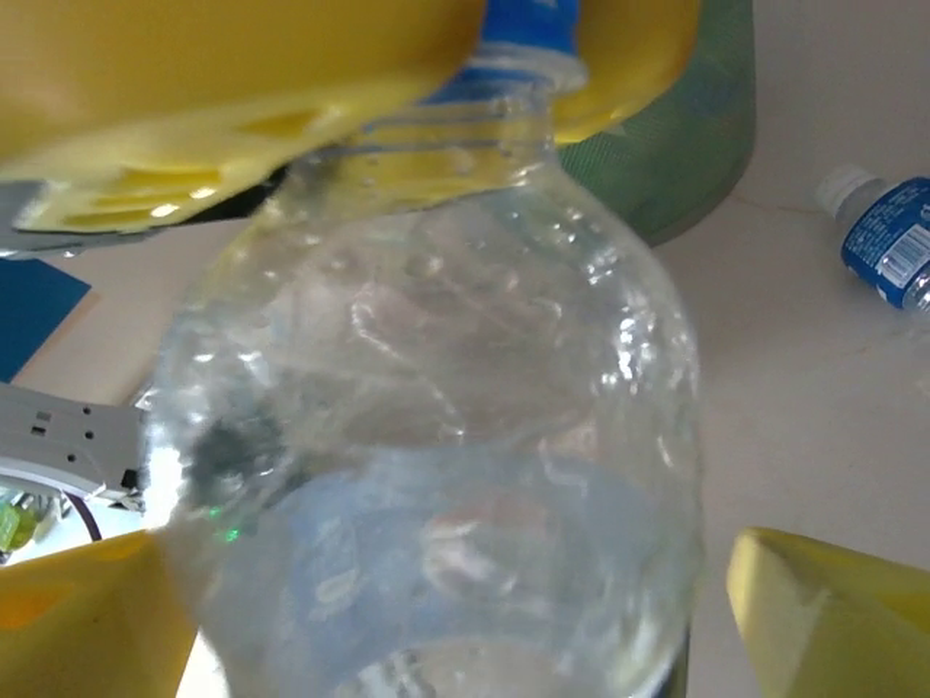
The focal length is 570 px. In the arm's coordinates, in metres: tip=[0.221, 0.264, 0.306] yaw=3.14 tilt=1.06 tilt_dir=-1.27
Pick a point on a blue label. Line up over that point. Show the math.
Blue label: pixel (887, 247)
Going straight down, the gripper lands at: (718, 638)
Offset right in the image ≈ 0.132 m
Offset up in the image ≈ 0.186 m
Image right, in the arm's axes = (cos(yaw), sin(yaw)) = (cos(3.14), sin(3.14)) = (-1.000, 0.002)
Image up, in the arm's axes = (-sin(yaw), cos(yaw)) = (-0.002, -1.000)
Move = offset right * image right + offset up * image up = 0.132 * (-1.000, 0.002) + 0.186 * (-0.002, -1.000) = (-0.132, -0.186) m
Goal = tip + move = (0.221, 0.264) + (-0.132, -0.186) = (0.089, 0.078) m
Length of the move = sqrt((-0.132)^2 + (-0.186)^2) = 0.228 m
Lined up before moving (within 0.02 m)? 0.228 >= 0.02, so no
